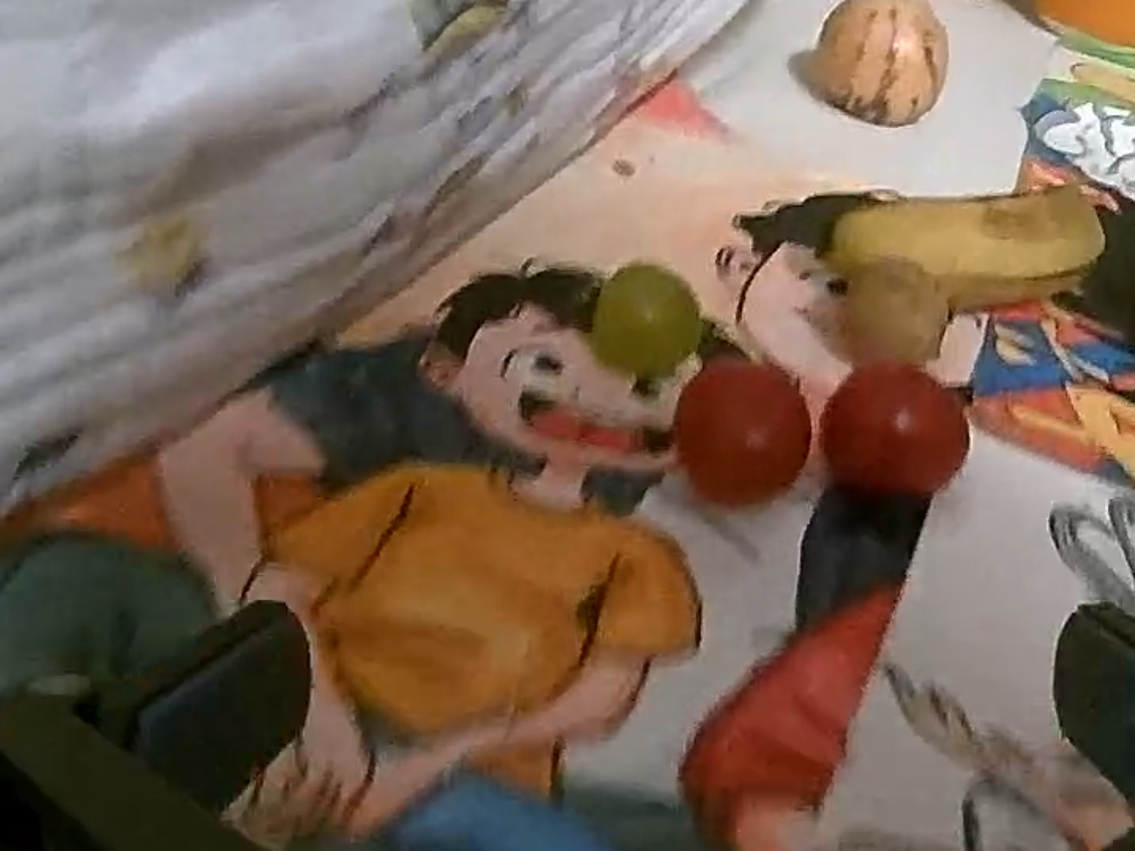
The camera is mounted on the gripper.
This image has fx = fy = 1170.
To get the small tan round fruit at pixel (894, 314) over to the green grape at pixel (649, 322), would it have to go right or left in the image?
left
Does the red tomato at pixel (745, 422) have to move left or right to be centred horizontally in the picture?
left
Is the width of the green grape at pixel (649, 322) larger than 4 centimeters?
No.
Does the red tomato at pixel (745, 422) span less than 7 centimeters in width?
Yes.
